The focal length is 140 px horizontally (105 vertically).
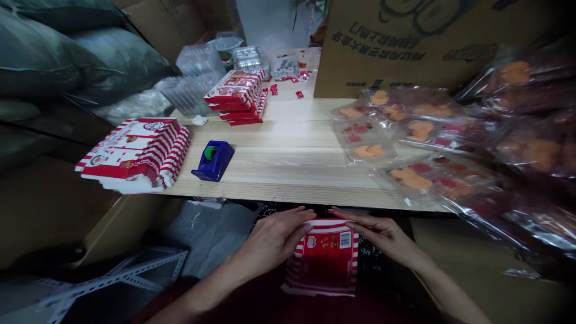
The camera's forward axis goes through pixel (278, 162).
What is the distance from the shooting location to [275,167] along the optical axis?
0.435m

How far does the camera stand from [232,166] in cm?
45.4

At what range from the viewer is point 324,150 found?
45.2 cm

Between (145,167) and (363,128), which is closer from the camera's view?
(145,167)

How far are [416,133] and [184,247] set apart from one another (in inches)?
57.11

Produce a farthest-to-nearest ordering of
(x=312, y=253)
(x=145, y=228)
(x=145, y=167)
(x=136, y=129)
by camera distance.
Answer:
(x=145, y=228), (x=136, y=129), (x=145, y=167), (x=312, y=253)

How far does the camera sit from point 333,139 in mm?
478

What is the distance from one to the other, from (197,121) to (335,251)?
0.696 meters

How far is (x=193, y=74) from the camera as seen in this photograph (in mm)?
539

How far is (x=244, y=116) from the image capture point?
0.495 metres

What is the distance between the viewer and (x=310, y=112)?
57.6 cm

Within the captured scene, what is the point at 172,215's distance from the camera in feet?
3.437

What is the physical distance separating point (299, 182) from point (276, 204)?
0.138 m

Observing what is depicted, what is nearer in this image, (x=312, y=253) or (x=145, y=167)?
(x=312, y=253)

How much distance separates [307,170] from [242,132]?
31.1cm

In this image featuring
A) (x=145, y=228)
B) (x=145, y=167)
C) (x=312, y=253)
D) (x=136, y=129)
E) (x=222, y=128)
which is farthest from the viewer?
(x=145, y=228)

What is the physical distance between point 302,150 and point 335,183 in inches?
6.62

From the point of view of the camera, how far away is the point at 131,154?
0.358 metres

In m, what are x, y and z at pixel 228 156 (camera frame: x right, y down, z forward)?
(-0.156, -0.027, 0.446)

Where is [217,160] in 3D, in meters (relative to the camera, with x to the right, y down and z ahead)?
(-0.173, -0.010, 0.408)

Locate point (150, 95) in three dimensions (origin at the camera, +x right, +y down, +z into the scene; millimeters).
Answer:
(-640, -445, 710)

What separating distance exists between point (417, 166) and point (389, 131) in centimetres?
16.3
